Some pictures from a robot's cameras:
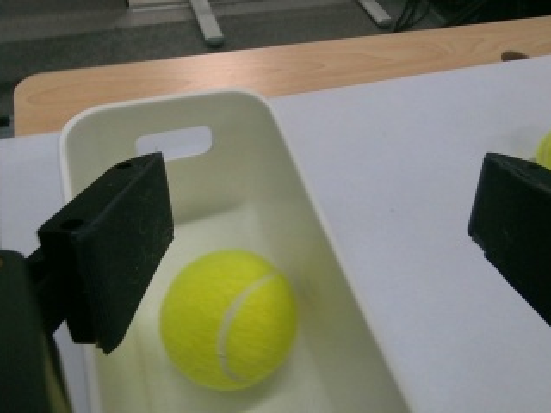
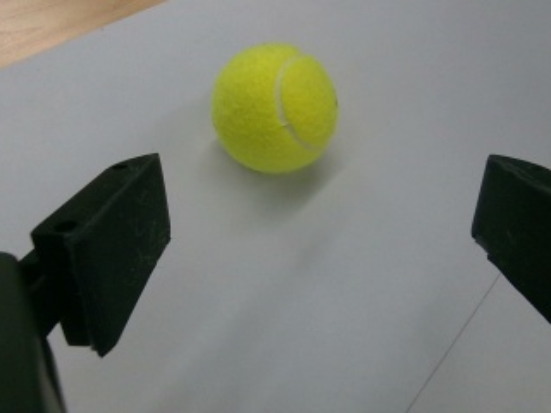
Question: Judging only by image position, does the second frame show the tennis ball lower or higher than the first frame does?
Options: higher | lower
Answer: higher

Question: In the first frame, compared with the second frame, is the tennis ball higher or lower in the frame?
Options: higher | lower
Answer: lower

